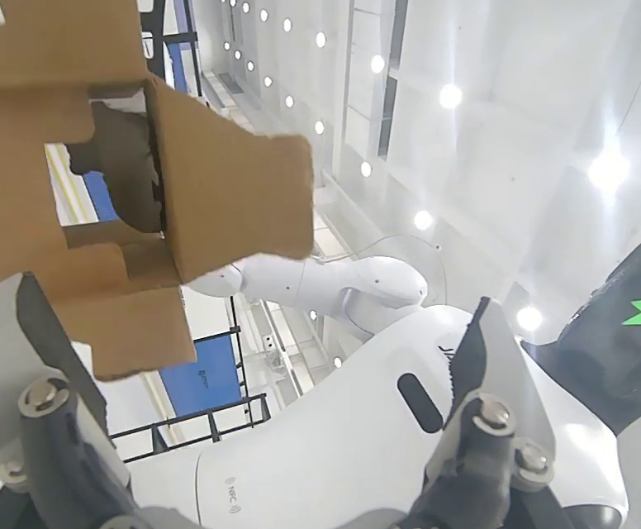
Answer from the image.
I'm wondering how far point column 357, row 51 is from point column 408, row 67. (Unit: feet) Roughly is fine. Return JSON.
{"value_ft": 3}
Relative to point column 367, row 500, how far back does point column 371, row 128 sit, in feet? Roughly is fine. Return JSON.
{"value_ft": 18}
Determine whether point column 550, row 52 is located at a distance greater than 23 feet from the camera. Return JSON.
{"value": false}
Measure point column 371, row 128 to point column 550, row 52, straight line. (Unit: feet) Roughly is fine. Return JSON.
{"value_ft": 8}
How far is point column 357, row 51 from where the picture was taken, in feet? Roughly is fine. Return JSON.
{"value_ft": 18}
